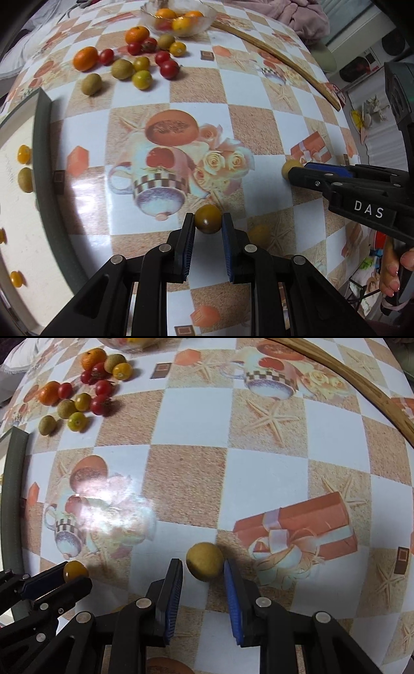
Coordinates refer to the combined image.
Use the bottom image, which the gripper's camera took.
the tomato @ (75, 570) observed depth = 13 cm.
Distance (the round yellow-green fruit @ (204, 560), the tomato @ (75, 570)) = 11 cm.
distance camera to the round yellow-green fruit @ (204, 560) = 12 cm.
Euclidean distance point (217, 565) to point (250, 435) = 10 cm.
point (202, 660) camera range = 13 cm.
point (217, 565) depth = 12 cm.
